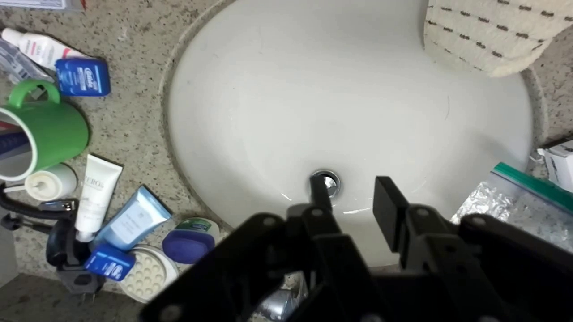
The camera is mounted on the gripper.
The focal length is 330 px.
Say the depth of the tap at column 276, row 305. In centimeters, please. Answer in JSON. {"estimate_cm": 43.2}
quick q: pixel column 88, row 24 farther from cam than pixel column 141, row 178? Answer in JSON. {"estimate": false}
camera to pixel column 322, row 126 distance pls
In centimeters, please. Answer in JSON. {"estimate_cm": 39.8}
